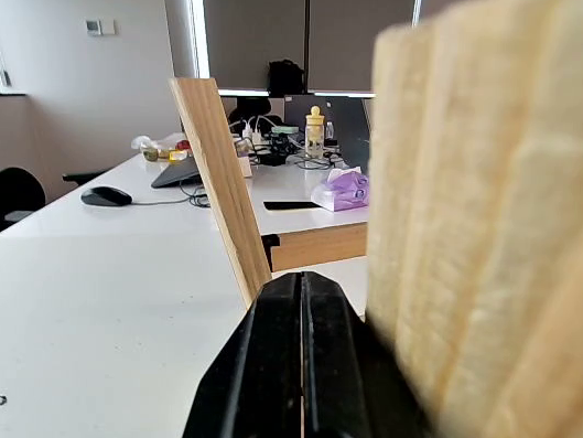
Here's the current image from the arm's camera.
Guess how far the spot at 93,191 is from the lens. About 744 millimetres.
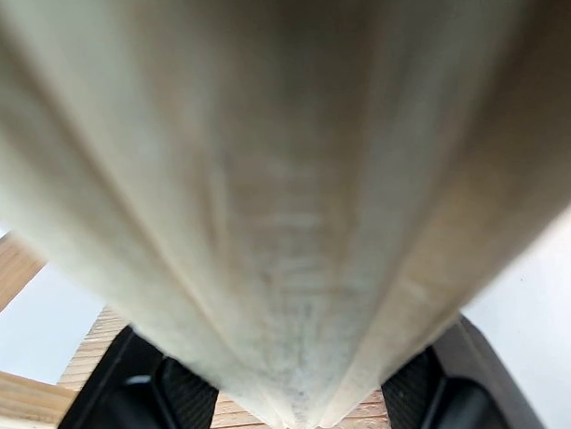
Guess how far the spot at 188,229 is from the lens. About 49 millimetres.
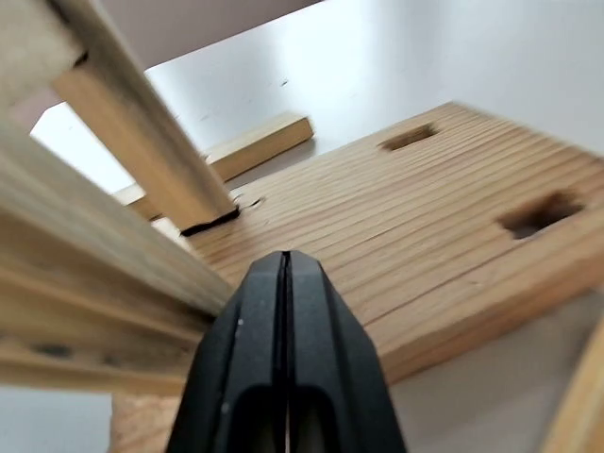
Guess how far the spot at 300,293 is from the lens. About 71 millimetres.
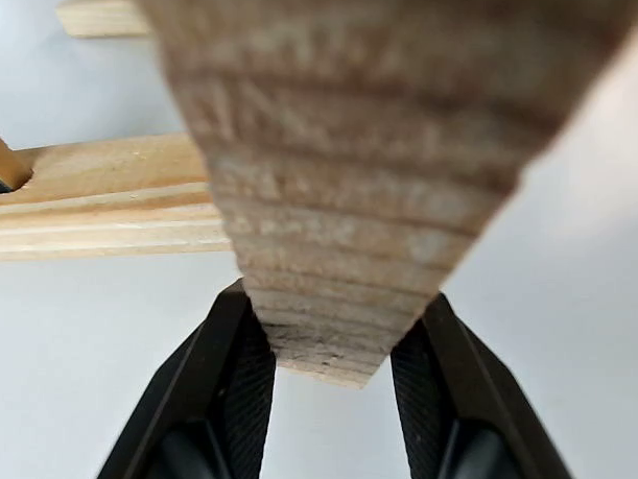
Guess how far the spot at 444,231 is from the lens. About 48 millimetres.
